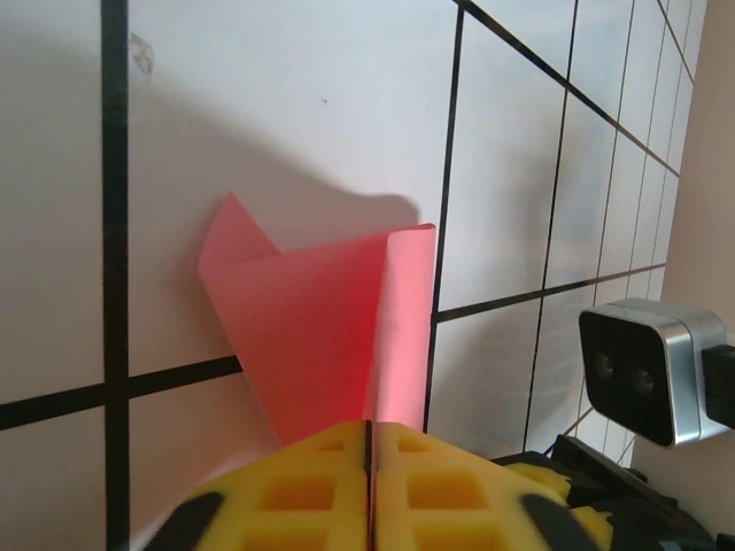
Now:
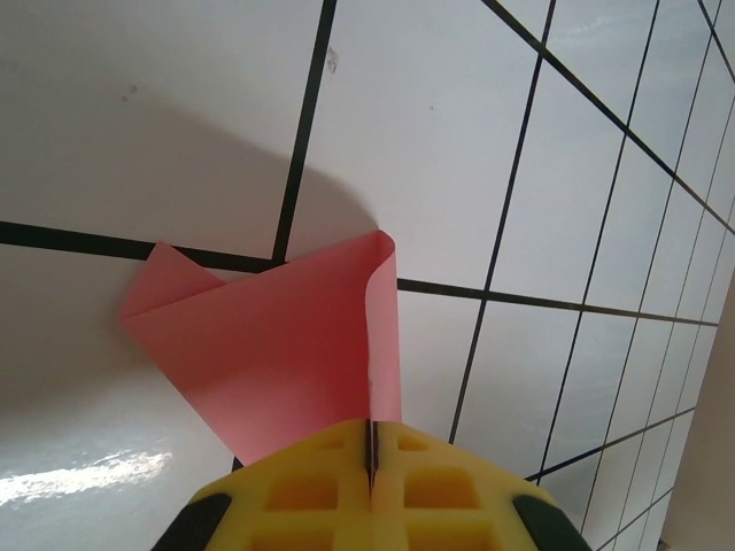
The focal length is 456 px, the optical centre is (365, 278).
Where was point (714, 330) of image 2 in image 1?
[663, 269]
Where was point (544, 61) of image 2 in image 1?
[467, 13]
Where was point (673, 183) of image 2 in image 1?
[617, 133]
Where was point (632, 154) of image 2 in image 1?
[575, 110]
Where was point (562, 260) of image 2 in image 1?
[515, 247]
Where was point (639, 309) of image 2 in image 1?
[597, 274]
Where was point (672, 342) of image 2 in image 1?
[629, 296]
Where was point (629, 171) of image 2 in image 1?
[574, 129]
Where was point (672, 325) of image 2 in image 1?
[627, 279]
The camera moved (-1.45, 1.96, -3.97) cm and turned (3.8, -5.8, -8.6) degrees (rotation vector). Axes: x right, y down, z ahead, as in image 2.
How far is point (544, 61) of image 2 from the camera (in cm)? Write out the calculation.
In image 1: (467, 13)
Lens distortion: small
With the camera's turn undone = (467, 13) rotated by (-3.8, 5.8, 8.6) degrees = (549, 66)
Parallax in x = 549 − 544 = 5 px, too small to triangulate
Estimated depth ≈ 18.2 cm
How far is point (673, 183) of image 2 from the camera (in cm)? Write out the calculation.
In image 1: (617, 133)
Lens distortion: small
With the camera's turn undone = (617, 133) rotated by (-3.8, 5.8, 8.6) degrees = (694, 202)
Parallax in x = 694 − 673 = 21 px
Pixels from centre = 694 − 365 = 329 px
Depth = (focal length × move right − pixels from centre × move ahead) ÷ parallax = (456 × (-1.45) − 329 × (-3.97)) ÷ 21 = (-661.2 − (-1306.13)) ÷ 21 = 644.93 ÷ 21 = 30.7 cm
